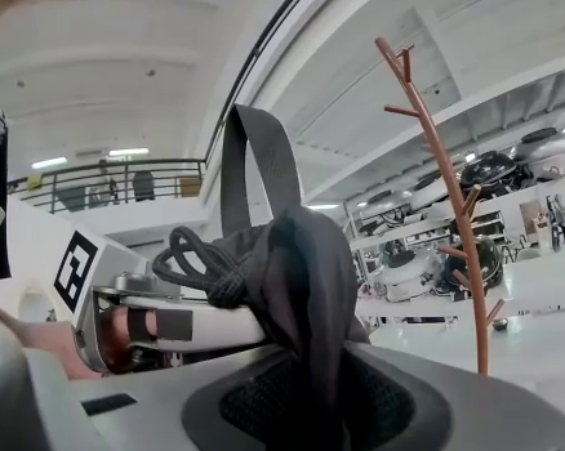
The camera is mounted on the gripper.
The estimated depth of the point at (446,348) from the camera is 85.9 centimeters.
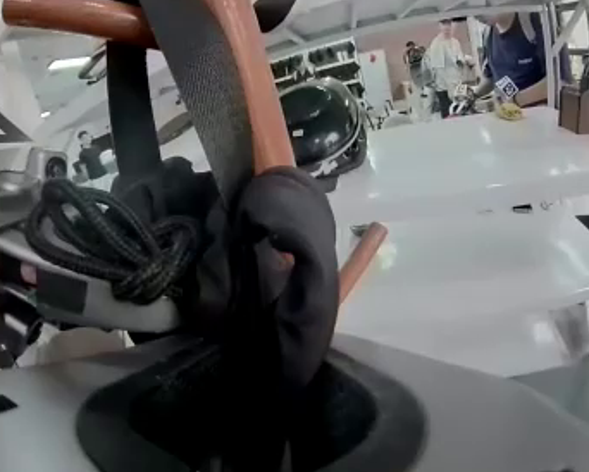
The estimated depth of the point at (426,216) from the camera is 54.1 centimeters.
